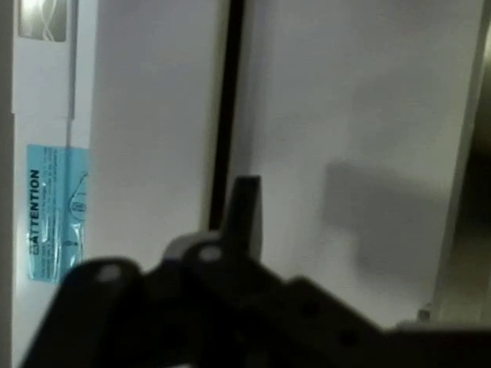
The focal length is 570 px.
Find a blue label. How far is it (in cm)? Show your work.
Pixel: (57, 162)
Edges: (50, 282), (58, 147)
Span in the image = √((58 − 50)² + (282 − 147)²) = 135 px
True span ≈ 9.1 cm
Distance from the camera = focal length × true span ÷ span in the image = 570 × 9.1 ÷ 135 = 38.4 cm
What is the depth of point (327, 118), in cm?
17.1
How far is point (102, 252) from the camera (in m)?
0.175
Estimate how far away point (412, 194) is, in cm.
17.2
